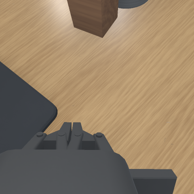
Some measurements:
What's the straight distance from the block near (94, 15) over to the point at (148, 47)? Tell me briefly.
Approximately 2.8 inches.
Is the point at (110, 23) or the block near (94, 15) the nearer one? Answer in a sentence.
It's the block near (94, 15).
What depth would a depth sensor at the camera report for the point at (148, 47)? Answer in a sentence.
That's 6.8 inches.
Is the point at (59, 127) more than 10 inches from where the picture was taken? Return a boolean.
False
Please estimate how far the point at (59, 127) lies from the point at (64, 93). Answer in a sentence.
The distance is about 1.4 inches.
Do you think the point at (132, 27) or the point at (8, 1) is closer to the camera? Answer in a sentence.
The point at (132, 27) is nearer.
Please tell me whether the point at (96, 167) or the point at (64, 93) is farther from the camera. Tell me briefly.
The point at (64, 93), I'd say.
